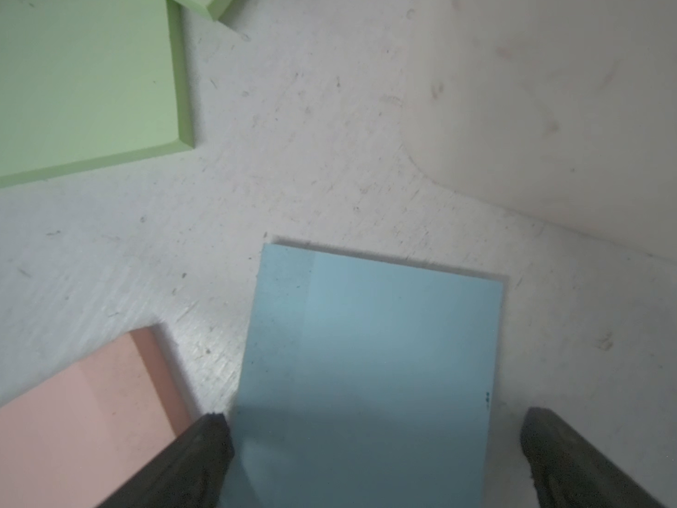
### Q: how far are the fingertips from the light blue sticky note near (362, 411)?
roughly 0.1 in

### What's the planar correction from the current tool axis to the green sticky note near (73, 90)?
left by 4.1 in; up by 3.3 in

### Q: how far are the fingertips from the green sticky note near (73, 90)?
roughly 5.7 in

